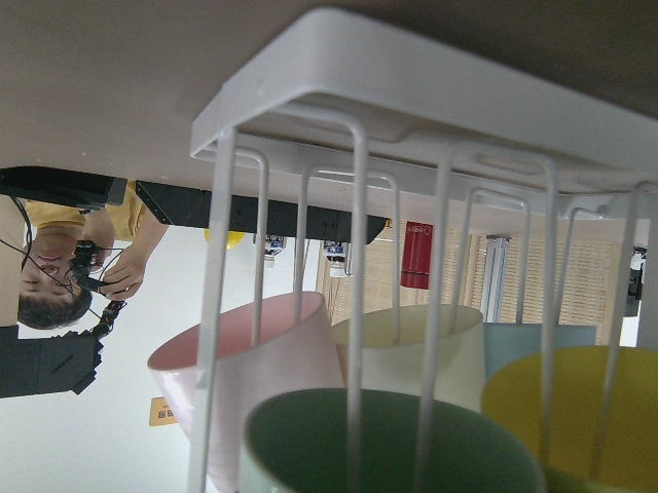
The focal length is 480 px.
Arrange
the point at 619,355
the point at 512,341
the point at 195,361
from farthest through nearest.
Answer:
the point at 512,341 → the point at 195,361 → the point at 619,355

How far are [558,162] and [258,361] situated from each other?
0.472ft

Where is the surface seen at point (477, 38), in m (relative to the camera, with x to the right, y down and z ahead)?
(0.028, -0.040, 0.090)

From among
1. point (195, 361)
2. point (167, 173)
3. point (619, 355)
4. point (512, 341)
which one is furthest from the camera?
point (167, 173)

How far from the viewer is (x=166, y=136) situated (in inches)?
9.16

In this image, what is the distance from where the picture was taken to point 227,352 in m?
0.21

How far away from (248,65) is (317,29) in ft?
0.12

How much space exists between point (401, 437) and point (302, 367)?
1.65 inches

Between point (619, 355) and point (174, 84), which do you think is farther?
point (619, 355)

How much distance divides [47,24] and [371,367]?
0.511ft

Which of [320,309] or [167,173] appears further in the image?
[167,173]

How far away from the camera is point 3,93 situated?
0.18 m

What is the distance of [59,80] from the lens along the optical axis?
15.3cm

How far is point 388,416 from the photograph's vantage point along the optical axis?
169mm

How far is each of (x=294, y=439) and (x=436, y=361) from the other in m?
0.06

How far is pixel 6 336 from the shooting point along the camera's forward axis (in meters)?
0.98

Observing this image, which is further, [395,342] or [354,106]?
[395,342]

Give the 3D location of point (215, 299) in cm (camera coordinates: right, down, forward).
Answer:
(-3.2, 1.4, 13.5)

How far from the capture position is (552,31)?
84mm

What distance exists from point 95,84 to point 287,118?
0.06 m

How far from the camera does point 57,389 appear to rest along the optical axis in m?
1.04

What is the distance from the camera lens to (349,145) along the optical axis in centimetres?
20.9

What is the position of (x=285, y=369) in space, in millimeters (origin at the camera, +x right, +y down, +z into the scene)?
(-15, 42, 168)
